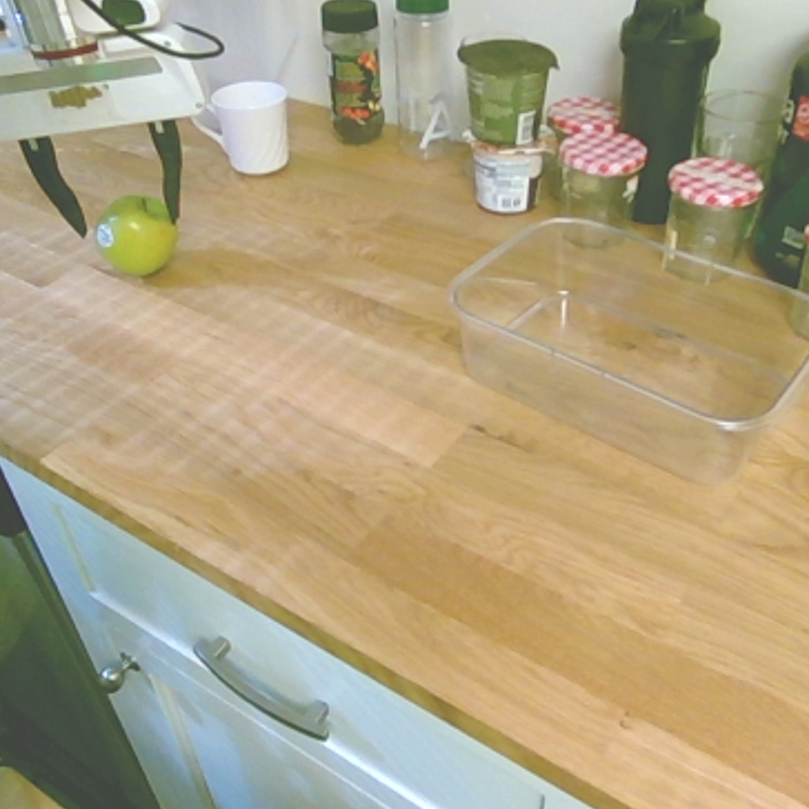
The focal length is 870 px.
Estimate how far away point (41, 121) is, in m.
0.737
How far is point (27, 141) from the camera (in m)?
0.752
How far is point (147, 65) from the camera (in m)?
0.726
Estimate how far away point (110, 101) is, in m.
0.735
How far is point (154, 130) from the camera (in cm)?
76.0
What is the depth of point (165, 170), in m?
0.780
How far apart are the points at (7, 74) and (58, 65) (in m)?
0.042
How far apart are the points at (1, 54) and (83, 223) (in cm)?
16.0
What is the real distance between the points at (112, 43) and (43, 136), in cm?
11.3
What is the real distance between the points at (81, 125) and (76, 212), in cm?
8.8
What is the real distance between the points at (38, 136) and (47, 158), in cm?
2.0
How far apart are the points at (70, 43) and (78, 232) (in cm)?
17.5
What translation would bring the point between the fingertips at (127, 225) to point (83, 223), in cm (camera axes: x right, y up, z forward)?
-3.9, 0.1, -0.5
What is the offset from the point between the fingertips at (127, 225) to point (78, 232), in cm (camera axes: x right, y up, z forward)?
-4.0, -0.8, -1.3
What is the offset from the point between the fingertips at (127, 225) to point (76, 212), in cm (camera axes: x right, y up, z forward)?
-4.0, 0.9, -1.8
